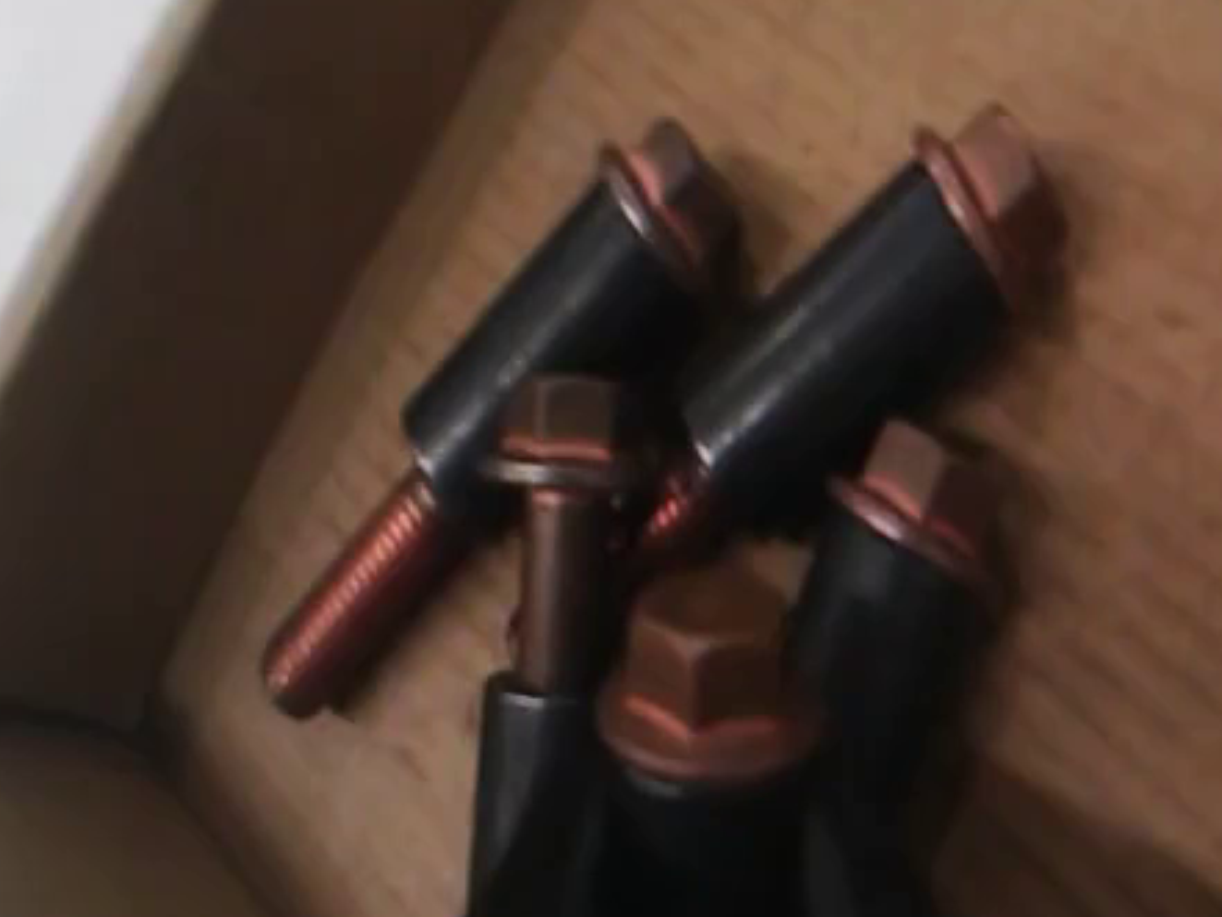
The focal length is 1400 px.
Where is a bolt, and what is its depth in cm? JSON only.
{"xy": [608, 300], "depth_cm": 16.1}
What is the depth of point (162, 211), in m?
0.168
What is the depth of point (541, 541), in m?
0.152
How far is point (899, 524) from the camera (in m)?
0.141
